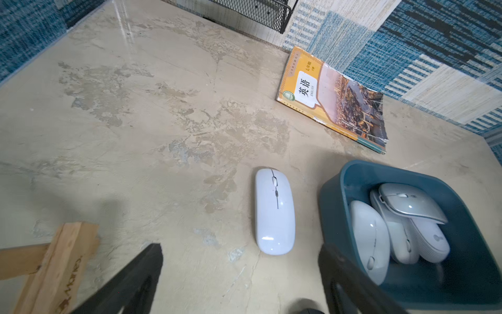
up or down, gripper frame, gripper line to the teal storage box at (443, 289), how far
(Unit: mm) Digits only. Positive means down.

213

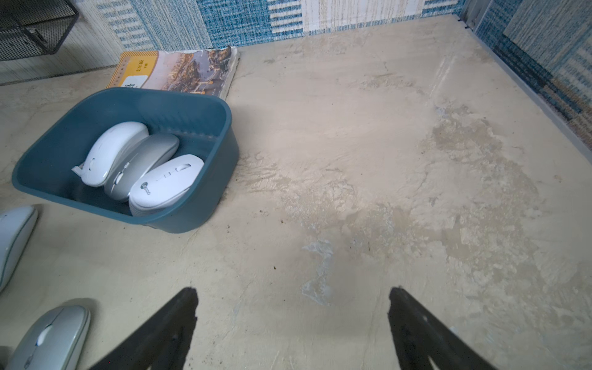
up or down, gripper frame, gripper line to the white mouse at (120, 139), how far
(Unit: mm) Digits only. Use signs: + is down.

-7

